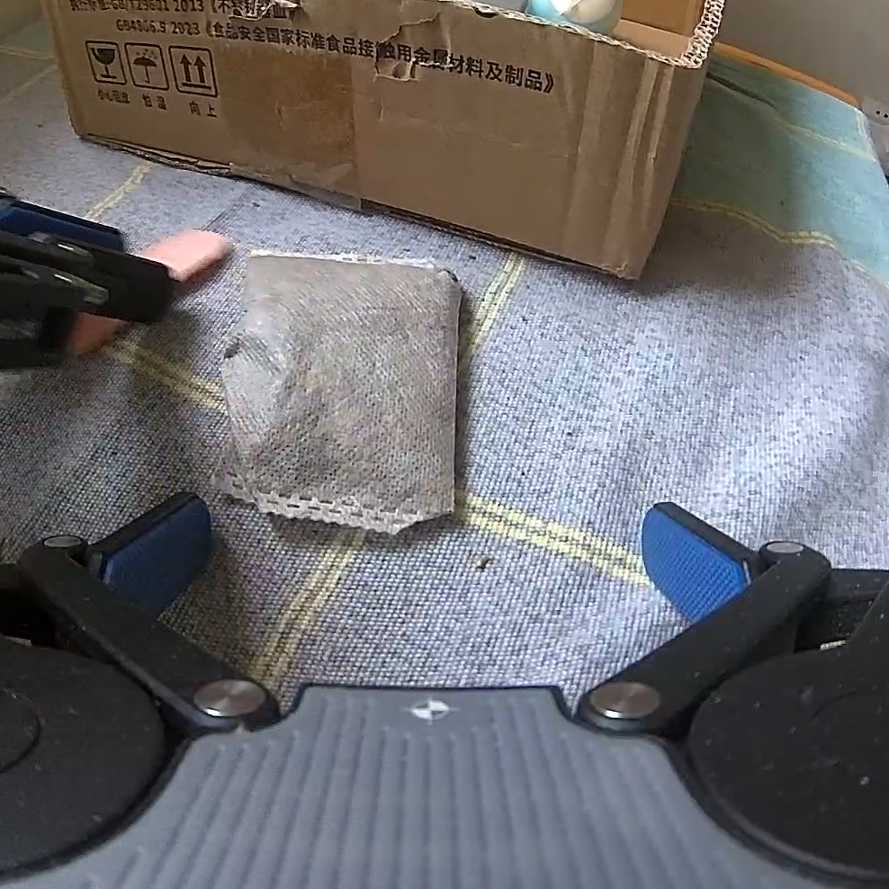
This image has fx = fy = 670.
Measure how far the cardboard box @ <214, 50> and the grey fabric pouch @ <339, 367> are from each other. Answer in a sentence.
Measured point to point, the cardboard box @ <214, 50> and the grey fabric pouch @ <339, 367> are 12.2 centimetres apart.

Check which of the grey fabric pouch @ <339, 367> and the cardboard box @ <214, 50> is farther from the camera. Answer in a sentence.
For the grey fabric pouch @ <339, 367> versus the cardboard box @ <214, 50>, the deeper object is the cardboard box.

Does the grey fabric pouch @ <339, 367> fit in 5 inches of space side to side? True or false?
true

